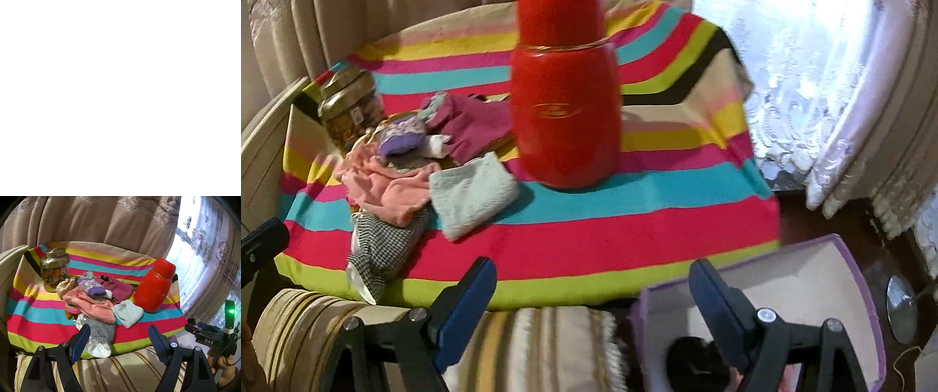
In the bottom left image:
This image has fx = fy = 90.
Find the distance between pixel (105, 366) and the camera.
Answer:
approx. 153 mm
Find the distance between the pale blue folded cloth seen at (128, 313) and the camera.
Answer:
approx. 337 mm
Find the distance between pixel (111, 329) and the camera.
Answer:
approx. 258 mm
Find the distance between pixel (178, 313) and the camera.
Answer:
approx. 461 mm
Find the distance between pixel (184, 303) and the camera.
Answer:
approx. 1179 mm
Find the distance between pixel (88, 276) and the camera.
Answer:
approx. 451 mm
